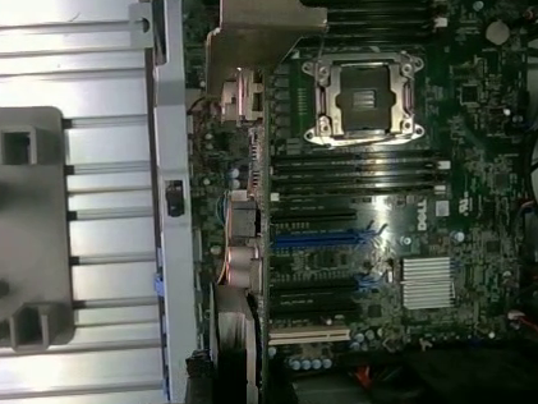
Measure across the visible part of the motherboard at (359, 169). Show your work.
Real size: about 29.7 cm
Edge pixels: (355, 2), (365, 354)
Apparent size = sqrt((365 - 355)^2 + (354 - 2)^2) = 352 px
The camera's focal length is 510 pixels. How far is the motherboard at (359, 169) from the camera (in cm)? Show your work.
Depth = focal length * real size / apparent size = 510 * 29.7 / 352 = 43.0 cm
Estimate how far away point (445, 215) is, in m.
0.433
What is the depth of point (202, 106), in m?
0.415
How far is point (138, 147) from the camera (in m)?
0.436
